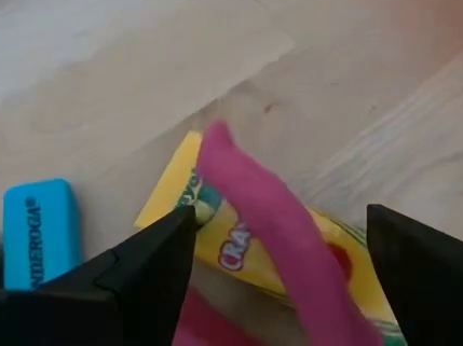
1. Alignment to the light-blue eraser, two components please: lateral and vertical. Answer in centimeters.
7.7 centimeters to the left, 0.5 centimeters down.
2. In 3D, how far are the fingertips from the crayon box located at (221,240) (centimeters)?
Roughly 1.9 centimeters.
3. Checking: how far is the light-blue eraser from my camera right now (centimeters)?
Roughly 11.0 centimeters.
